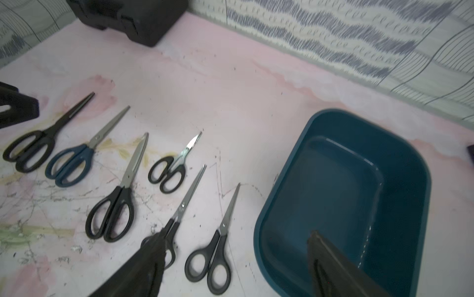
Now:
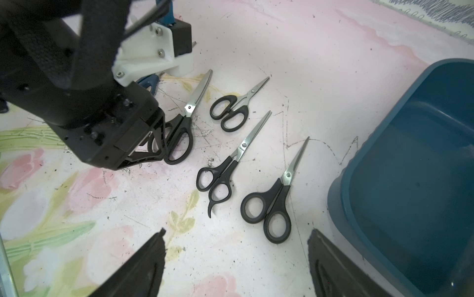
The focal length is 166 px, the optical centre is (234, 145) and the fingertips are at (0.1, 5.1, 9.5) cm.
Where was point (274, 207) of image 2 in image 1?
[215, 259]
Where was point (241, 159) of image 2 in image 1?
[182, 219]
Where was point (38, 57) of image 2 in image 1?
out of view
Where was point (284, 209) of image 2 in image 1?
[223, 259]
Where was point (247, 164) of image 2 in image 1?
[188, 222]
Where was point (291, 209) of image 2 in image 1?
[230, 256]
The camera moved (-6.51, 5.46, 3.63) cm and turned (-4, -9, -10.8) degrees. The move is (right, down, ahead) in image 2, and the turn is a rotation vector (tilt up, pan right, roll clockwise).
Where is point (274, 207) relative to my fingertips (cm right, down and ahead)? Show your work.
Same point in image 1: (215, 259)
Lens distortion: small
Corrected for the turn = (215, 259) rotated by (4, 9, 10.8) degrees = (223, 238)
Parallax in x = 223 − 274 = -51 px
Pixels from centre = 223 − 234 = -11 px
Depth = (focal length × move right − pixels from centre × move ahead) ÷ parallax = (166 × (-6.51) − (-11) × 3.63) ÷ (-51) = (-1080.66 − (-39.93)) ÷ (-51) = -1040.73 ÷ (-51) = 20.4 cm
Right of the camera ≈ 4.9 cm
Down from the camera ≈ 7.1 cm
Offset = (right, down, depth) − fingertips = (4.9, 7.1, 20.4) − (0.1, 5.1, 9.5) = (4.8, 2.0, 10.9) cm
Is that point where the fingertips would close? no
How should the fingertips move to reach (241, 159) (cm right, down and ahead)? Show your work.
Same point in image 1: (182, 219)
Lens distortion: small
Corrected for the turn = (182, 219) rotated by (4, 9, 10.8) degrees = (199, 195)
Parallax in x = 199 − 241 = -42 px
Pixels from centre = 199 − 234 = -35 px
Depth = (focal length × move right − pixels from centre × move ahead) ÷ parallax = (166 × (-6.51) − (-35) × 3.63) ÷ (-42) = (-1080.66 − (-127.05)) ÷ (-42) = -953.61 ÷ (-42) = 22.7 cm
Right of the camera = (x − centre x) × depth ÷ focal length = (241 − 234) × 22.7 ÷ 166 = 1.0 cm
Down from the camera = (y − centre y) × depth ÷ focal length = (159 − 145) × 22.7 ÷ 166 = 1.9 cm
Offset = (right, down, depth) − fingertips = (1.0, 1.9, 22.7) − (0.1, 5.1, 9.5) = (0.9, -3.2, 13.2) cm
Is that point where the fingertips would close? no
